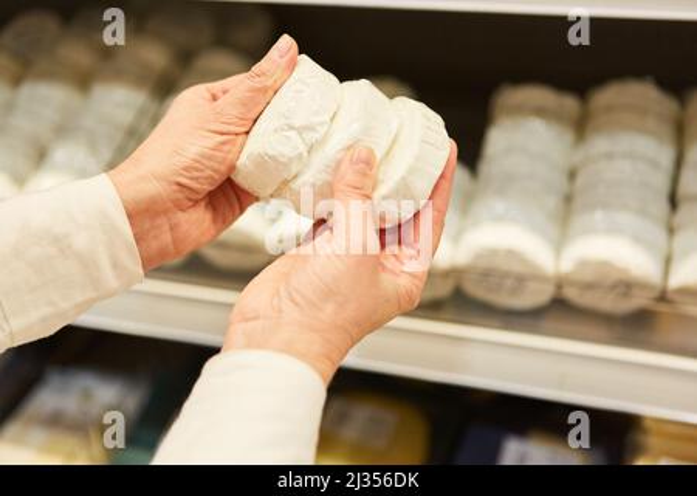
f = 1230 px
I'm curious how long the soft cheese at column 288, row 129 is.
I'd put the soft cheese at column 288, row 129 at 6.5 centimetres.
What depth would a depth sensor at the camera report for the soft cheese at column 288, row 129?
Its depth is about 55.8 centimetres.
